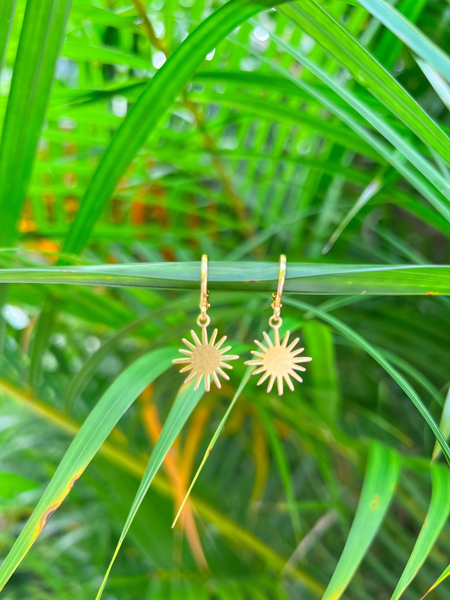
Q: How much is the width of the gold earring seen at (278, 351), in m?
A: 0.014 metres.
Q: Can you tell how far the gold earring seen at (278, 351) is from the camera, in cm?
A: 16.6 centimetres.
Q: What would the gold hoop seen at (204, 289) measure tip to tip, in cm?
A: 1.5 centimetres.
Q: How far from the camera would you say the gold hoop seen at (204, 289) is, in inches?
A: 5.5 inches.
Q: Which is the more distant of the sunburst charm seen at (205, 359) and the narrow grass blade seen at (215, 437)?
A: The sunburst charm.
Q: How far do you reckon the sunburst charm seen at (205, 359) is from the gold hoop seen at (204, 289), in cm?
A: 3.0 centimetres.
